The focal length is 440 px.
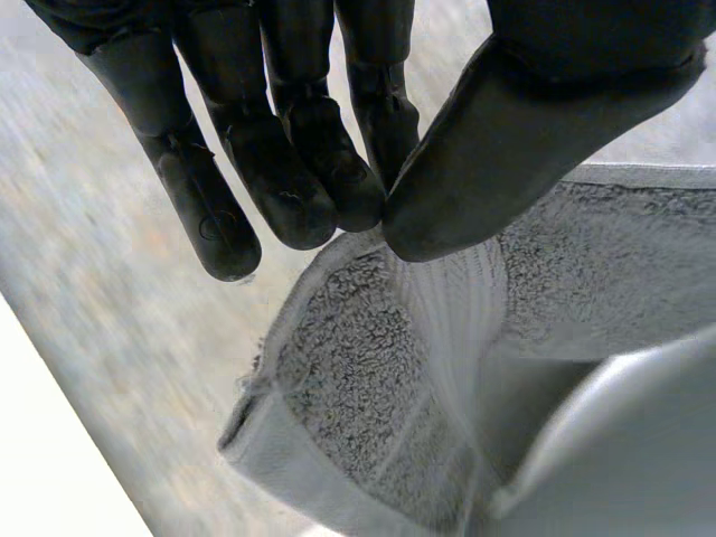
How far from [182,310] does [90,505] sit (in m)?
0.24

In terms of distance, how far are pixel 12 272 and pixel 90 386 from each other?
15.8 centimetres

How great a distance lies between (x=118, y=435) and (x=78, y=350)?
0.11 m

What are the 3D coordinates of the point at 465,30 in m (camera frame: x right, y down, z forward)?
(0.151, -0.341, 0.614)

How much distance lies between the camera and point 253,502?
0.54 m

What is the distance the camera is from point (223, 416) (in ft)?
1.76

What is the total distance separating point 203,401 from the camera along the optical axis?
532mm

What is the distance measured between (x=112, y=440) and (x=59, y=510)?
0.279 ft

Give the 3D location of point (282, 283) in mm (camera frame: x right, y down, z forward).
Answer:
(-96, 14, 554)

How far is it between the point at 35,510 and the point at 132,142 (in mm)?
430

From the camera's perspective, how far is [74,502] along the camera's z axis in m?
0.49

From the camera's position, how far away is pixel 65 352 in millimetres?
508

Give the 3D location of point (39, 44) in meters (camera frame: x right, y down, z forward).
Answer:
(-0.377, -0.270, 0.515)

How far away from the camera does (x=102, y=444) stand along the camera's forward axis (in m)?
0.51

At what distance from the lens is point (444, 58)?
607 millimetres

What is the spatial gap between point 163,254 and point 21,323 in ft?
0.57

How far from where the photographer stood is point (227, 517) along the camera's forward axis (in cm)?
53.0

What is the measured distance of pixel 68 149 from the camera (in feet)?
1.70
